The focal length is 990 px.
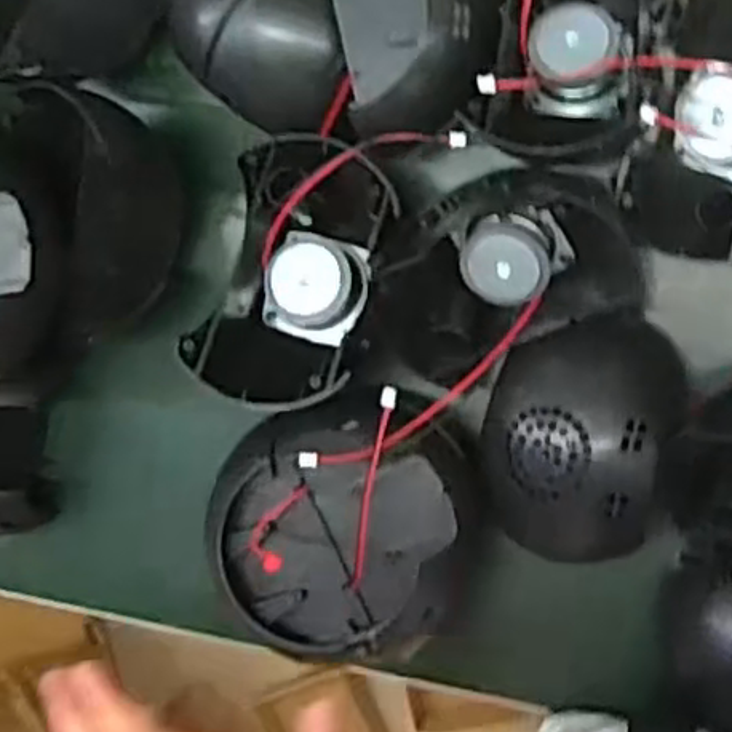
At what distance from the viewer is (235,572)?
0.503 meters

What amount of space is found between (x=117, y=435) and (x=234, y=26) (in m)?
0.239

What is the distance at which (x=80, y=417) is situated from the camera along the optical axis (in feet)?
2.007

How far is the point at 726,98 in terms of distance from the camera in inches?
17.26

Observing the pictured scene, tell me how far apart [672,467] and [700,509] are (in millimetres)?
26

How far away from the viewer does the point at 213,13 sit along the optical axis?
507 millimetres

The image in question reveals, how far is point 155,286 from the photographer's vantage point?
1.804ft

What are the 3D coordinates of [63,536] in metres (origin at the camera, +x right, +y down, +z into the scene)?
(-0.170, 0.097, 0.635)

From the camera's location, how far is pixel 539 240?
1.553 ft

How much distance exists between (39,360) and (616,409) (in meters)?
0.290

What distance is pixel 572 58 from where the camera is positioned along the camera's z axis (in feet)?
1.502

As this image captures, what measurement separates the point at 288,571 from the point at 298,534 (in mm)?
18

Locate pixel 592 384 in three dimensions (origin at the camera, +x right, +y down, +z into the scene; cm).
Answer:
(10.9, 0.9, 46.3)

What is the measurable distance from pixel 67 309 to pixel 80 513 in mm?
147

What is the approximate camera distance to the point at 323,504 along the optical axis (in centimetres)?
49.7

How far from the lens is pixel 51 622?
3.968ft

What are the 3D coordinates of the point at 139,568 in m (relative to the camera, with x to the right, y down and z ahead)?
(-0.122, 0.112, 0.608)

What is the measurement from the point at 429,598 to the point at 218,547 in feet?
0.345
